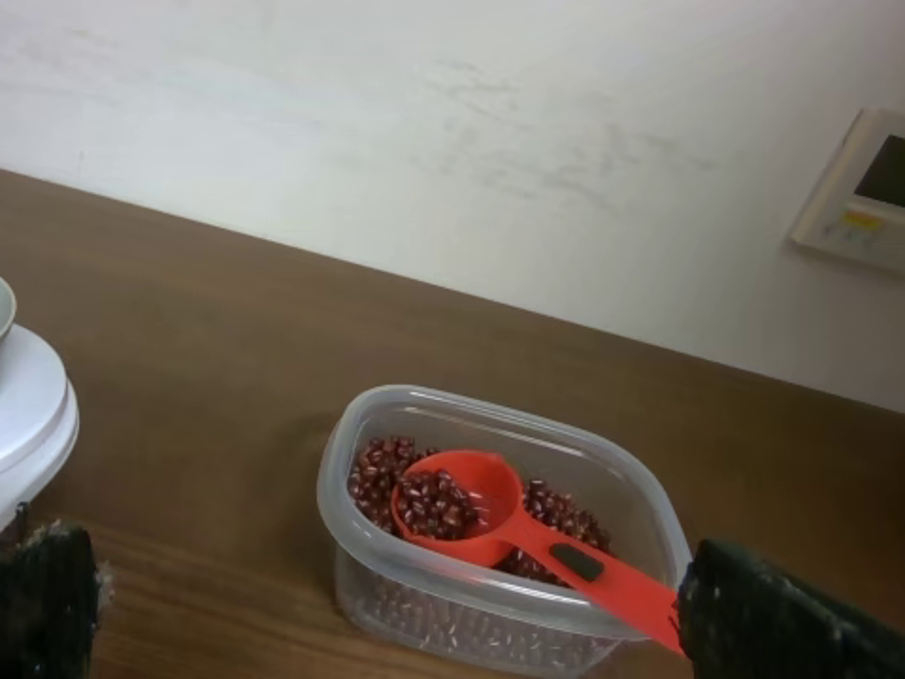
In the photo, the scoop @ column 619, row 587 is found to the right of the gripper.
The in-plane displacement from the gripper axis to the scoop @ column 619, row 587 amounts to 8.0 centimetres right and 10.3 centimetres down.
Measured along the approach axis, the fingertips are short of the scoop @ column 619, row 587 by 9.2 centimetres.
